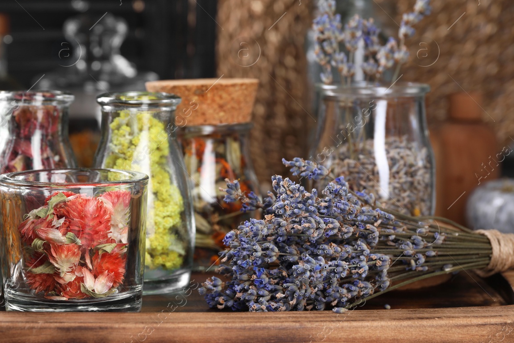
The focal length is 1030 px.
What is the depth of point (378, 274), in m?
0.49
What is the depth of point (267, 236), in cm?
48.3
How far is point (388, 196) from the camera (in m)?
0.56
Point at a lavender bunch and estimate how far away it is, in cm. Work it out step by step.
Position in the image: (331, 249)
Edges: (221, 253), (490, 242)
Size in pixels = sqrt((490 - 221)^2 + (253 - 242)^2) = 269 px
Actual size ≈ 12.7 cm
Depth = focal length * actual size / size in pixels = 1030 * 12.7 / 269 = 48.6 cm
